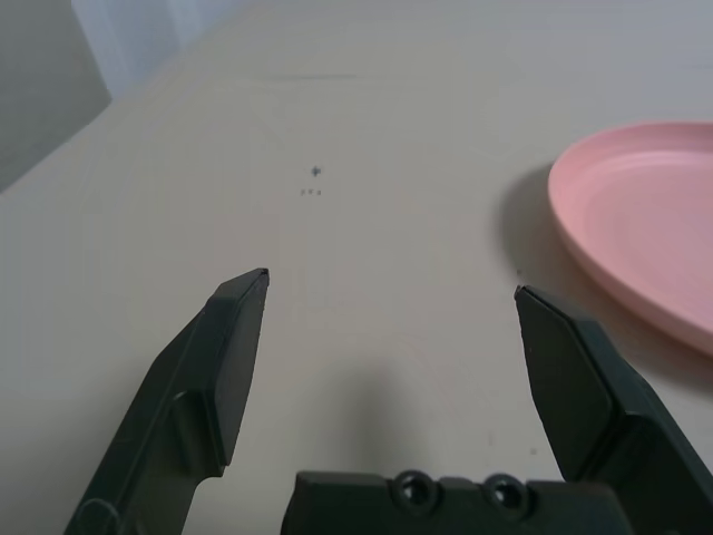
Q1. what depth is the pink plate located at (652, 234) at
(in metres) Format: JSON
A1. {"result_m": 0.233}

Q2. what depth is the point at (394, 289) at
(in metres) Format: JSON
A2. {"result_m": 0.226}

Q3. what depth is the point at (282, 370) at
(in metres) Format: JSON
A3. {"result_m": 0.199}

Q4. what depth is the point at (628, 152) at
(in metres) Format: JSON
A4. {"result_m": 0.276}

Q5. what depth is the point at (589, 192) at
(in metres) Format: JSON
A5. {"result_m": 0.257}

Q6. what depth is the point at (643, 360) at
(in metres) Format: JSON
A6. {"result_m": 0.187}

